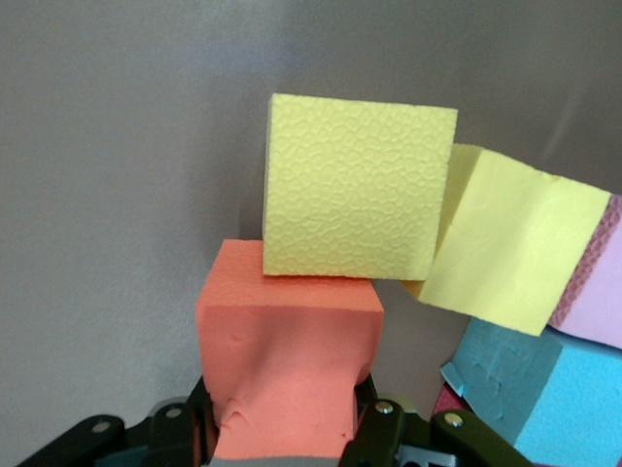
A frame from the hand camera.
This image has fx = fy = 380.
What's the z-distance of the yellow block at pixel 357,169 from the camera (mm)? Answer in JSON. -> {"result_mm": 105}
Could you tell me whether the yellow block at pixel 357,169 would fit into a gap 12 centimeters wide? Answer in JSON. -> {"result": true}
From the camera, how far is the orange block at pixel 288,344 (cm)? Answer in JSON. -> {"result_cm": 10.8}
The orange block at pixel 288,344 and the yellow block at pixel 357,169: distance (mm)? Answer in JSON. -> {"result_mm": 54}
